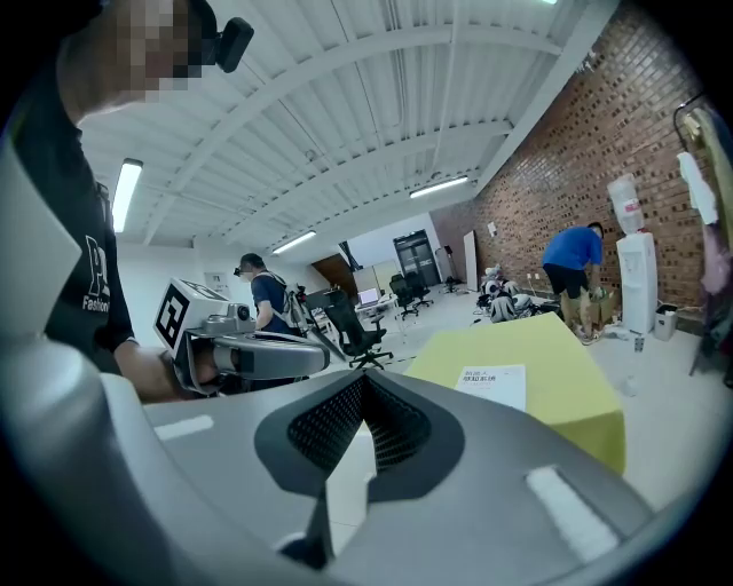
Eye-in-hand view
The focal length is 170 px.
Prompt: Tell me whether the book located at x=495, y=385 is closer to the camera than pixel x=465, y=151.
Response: yes

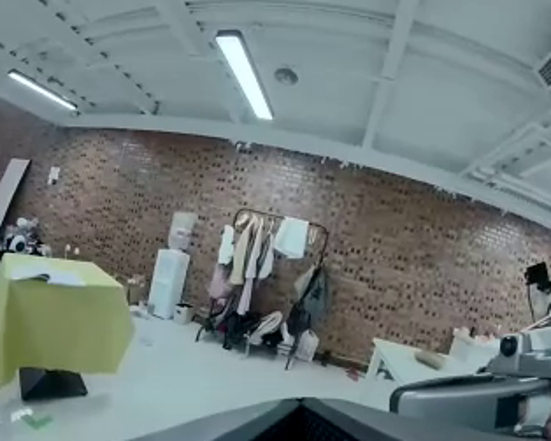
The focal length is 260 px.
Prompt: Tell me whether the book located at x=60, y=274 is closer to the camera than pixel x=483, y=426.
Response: no

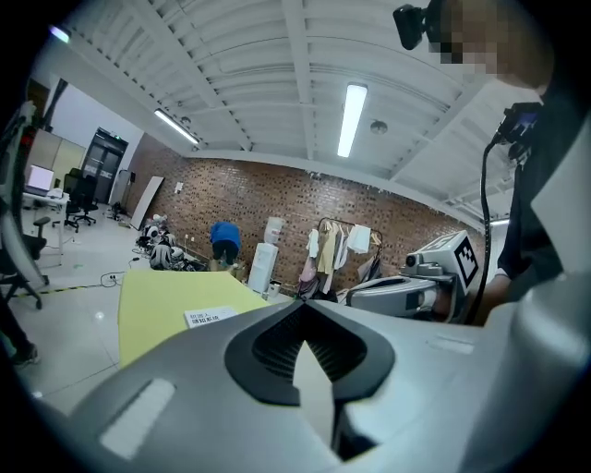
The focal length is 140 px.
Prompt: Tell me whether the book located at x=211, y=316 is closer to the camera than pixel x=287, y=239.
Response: yes

